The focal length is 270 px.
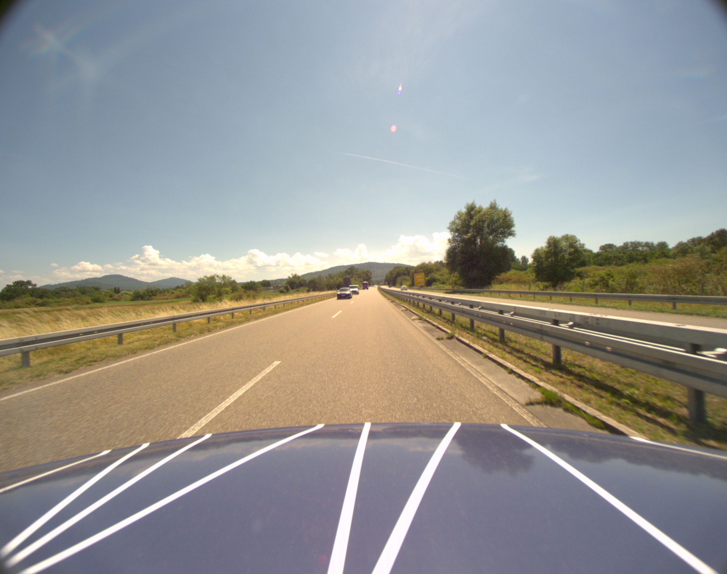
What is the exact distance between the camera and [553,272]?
5084 centimetres

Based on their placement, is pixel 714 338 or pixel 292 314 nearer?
pixel 714 338

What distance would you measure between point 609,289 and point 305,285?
62.1 metres

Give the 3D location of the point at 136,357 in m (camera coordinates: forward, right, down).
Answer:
(7.02, -5.93, 1.84)

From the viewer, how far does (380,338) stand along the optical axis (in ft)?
27.7

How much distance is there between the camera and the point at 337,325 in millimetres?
11789

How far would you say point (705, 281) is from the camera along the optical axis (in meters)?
17.4

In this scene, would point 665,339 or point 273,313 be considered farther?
point 273,313

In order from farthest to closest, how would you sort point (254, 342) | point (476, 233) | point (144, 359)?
point (476, 233) > point (254, 342) > point (144, 359)

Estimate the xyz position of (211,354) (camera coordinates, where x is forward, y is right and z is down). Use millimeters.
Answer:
(7090, -4034, 1797)

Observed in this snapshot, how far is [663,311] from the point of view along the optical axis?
39.5 ft

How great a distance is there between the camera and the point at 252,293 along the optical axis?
46.1 meters

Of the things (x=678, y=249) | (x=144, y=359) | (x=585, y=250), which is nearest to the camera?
(x=144, y=359)

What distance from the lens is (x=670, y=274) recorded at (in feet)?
61.0

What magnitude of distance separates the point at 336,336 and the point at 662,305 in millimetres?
16667

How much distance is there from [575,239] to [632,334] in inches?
2059

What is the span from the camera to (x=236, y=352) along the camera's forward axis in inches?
284

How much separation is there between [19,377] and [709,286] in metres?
31.6

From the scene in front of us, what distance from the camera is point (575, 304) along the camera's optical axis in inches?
660

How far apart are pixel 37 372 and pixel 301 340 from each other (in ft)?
18.4

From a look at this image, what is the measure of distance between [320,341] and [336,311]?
9822 millimetres

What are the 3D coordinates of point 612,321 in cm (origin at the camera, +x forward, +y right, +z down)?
(1060, 1018, 140)

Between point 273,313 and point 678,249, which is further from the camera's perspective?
point 678,249
